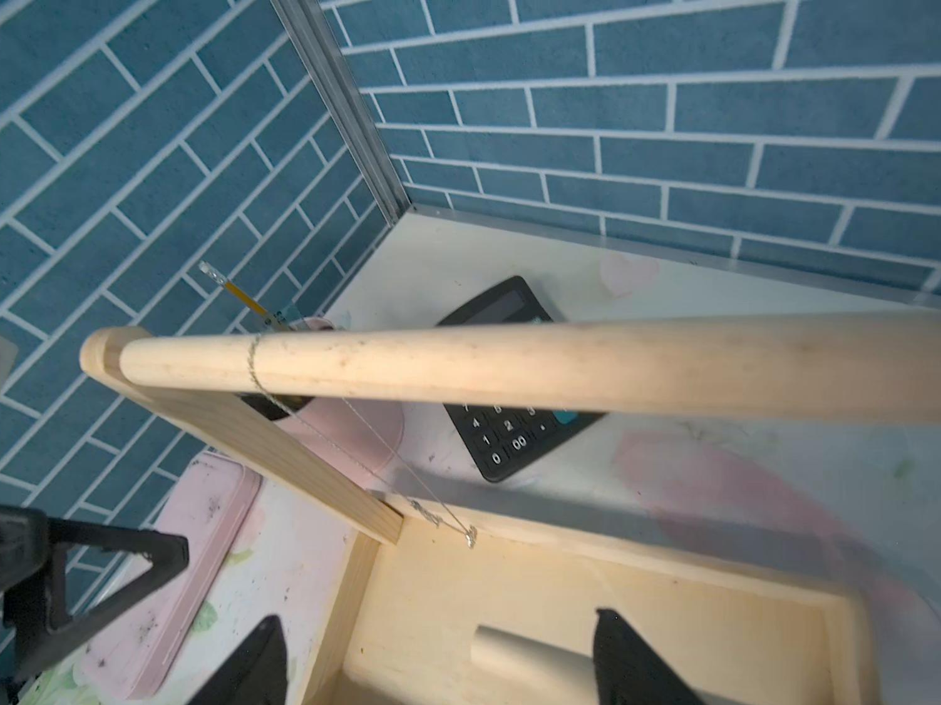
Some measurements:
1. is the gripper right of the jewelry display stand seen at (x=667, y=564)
No
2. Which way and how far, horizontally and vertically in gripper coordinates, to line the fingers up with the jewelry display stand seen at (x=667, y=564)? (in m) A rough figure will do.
0.14 metres to the right and 0.11 metres down
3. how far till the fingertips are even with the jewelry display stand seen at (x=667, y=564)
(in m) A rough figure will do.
0.12 metres
